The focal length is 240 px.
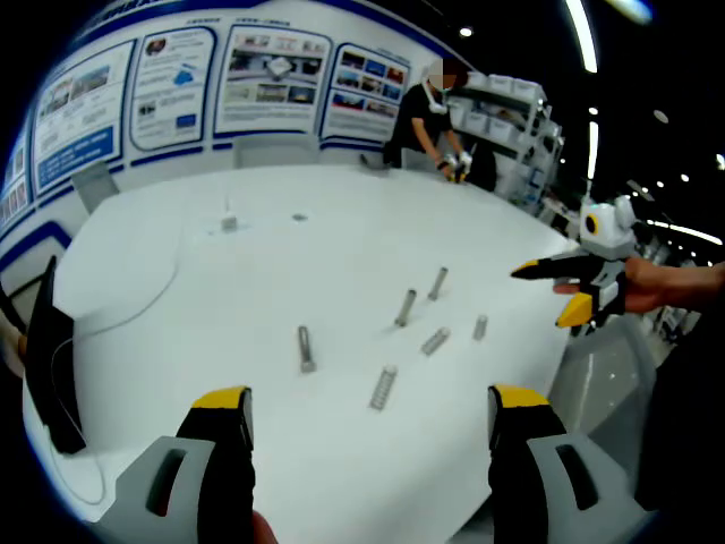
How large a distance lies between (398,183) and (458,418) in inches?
40.41

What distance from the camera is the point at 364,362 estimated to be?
26.9cm

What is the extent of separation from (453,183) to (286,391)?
5.330ft

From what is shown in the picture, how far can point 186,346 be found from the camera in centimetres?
21.9

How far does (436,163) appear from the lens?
138.0cm

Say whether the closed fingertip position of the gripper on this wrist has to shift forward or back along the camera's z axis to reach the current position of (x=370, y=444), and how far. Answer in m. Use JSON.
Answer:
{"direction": "forward", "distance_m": 0.073}

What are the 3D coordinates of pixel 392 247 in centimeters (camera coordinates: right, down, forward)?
(5.5, -6.4, 50.7)

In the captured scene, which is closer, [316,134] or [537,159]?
[316,134]

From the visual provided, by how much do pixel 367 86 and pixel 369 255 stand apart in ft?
7.899

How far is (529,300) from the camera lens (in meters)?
0.451

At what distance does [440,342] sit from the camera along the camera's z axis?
308 millimetres

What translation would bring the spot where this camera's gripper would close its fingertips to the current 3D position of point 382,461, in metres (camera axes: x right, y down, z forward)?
(0.011, 0.112, 0.060)

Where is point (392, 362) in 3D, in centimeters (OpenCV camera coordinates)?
(3.1, 10.1, 27.5)

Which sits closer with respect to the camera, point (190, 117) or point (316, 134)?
point (190, 117)

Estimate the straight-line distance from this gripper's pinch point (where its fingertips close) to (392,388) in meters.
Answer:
0.147

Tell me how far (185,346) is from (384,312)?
0.275 metres

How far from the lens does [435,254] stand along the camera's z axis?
0.526 meters

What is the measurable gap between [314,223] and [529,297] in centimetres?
52.6

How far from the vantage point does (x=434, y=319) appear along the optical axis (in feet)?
1.154

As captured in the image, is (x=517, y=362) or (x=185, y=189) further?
(x=185, y=189)

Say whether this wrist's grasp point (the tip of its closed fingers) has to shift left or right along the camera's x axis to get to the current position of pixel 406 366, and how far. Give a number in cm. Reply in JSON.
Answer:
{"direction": "right", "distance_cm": 4.4}

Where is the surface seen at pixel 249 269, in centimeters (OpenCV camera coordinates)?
(-18.9, -1.4, 35.7)

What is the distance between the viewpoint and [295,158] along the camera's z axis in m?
1.004

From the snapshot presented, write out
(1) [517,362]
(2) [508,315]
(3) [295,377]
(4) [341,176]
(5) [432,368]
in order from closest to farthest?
(3) [295,377] < (5) [432,368] < (1) [517,362] < (2) [508,315] < (4) [341,176]

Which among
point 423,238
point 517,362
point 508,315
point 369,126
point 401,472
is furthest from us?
point 369,126

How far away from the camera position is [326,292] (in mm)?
351

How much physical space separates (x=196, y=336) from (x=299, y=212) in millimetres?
406
